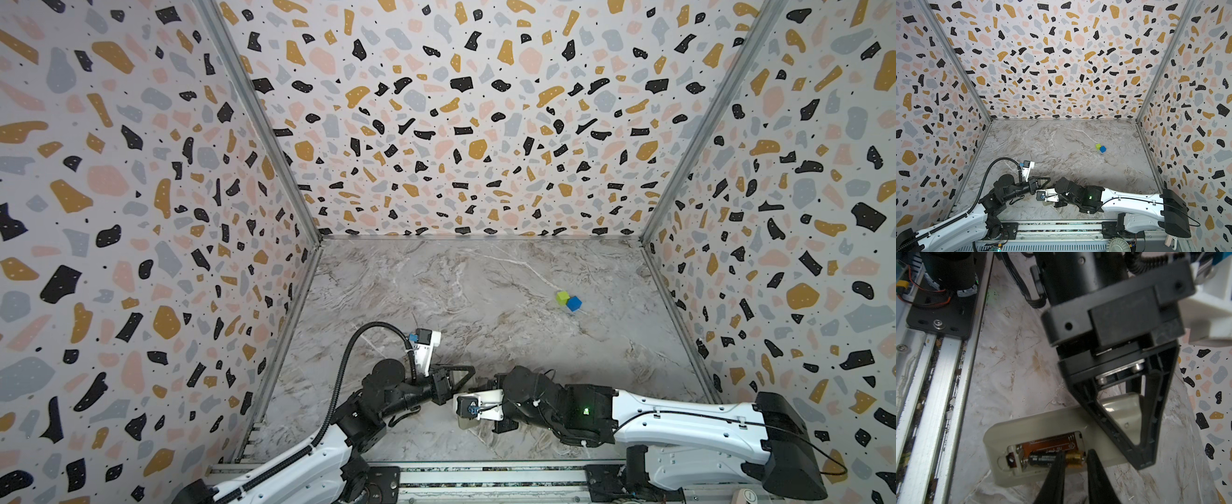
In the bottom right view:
In this camera frame, the fingers aim at the remote control at <1053, 424> once they move up.
The side of the gripper that the remote control at <1053, 424> is on is the left.
